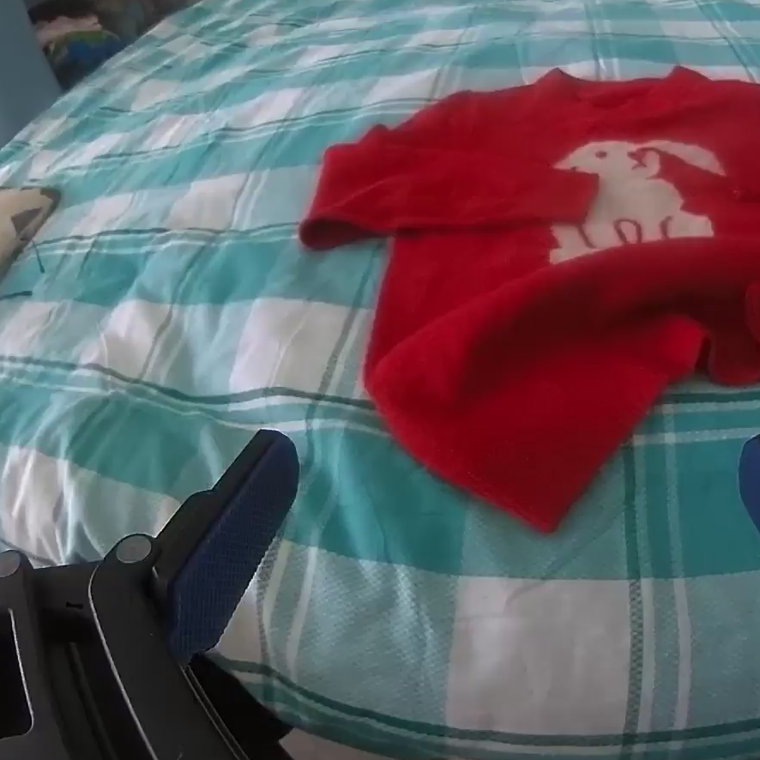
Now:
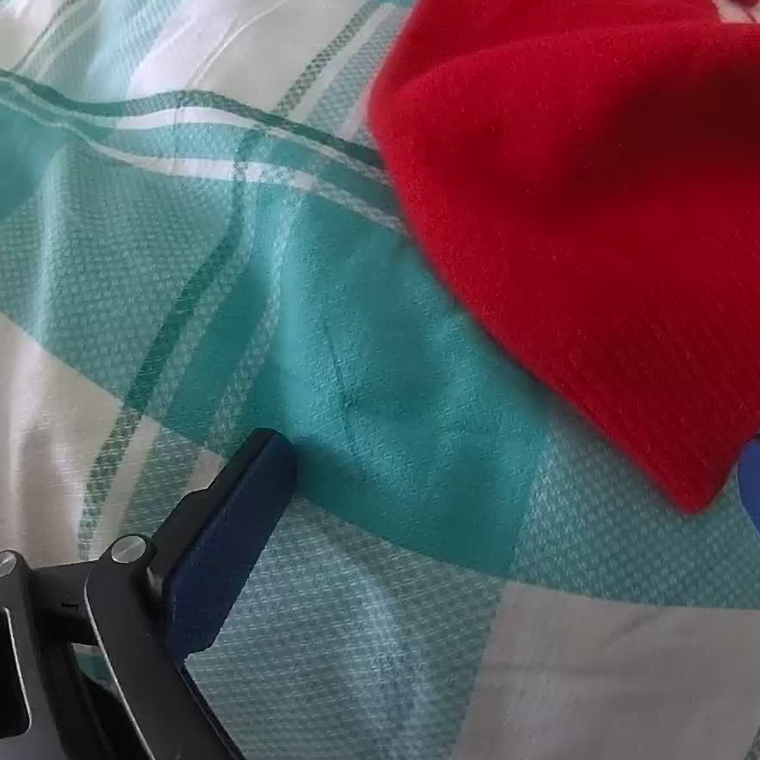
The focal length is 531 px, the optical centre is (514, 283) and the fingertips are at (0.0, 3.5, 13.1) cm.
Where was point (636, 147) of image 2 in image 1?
[491, 365]
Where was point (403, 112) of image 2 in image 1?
[379, 380]
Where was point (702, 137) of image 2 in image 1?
[528, 345]
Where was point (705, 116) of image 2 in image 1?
[526, 334]
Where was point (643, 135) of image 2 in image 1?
[493, 357]
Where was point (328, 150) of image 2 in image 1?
[350, 407]
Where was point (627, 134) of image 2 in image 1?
[484, 360]
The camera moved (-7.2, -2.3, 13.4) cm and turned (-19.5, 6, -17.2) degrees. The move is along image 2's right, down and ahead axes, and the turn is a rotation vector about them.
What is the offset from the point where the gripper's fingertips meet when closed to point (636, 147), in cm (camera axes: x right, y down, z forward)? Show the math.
In image 1: (491, 365)
Lens distortion: small
Without the rotation = (491, 365) rotated by (19.5, -6, 17.2) degrees = (438, 166)
Shift in x = 438 - 636 = -198 px
Pixels from centre = 438 - 514 = -76 px
Depth = (focal length · move right - pixels from centre · move ahead) / shift = (531 · (-7.2) - (-76) · 13.4) / (-198) = (-3823.2 - (-1018.4)) / (-198) = -2804.8 / (-198) = 14.2 cm
Right of the camera ≈ 3.4 cm
Down from the camera ≈ -3.8 cm
Offset = (right, down, depth) - fingertips = (3.4, -3.8, 14.2) - (0.0, 3.5, 13.1) = (3.4, -7.3, 1.1) cm
Between the fingers? no
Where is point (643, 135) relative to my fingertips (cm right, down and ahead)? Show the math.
In image 1: (493, 357)
Lens distortion: small
Without the rotation = (493, 357) rotated by (19.5, -6, 17.2) degrees = (443, 158)
Shift in x = 443 - 643 = -200 px
Pixels from centre = 443 - 514 = -71 px
Depth = (focal length · move right - pixels from centre · move ahead) / shift = (531 · (-7.2) - (-71) · 13.4) / (-200) = (-3823.2 - (-951.4)) / (-200) = -2871.8 / (-200) = 14.4 cm
Right of the camera ≈ 3.7 cm
Down from the camera ≈ -4.2 cm
Offset = (right, down, depth) - fingertips = (3.7, -4.2, 14.4) - (0.0, 3.5, 13.1) = (3.7, -7.7, 1.3) cm
Between the fingers? no
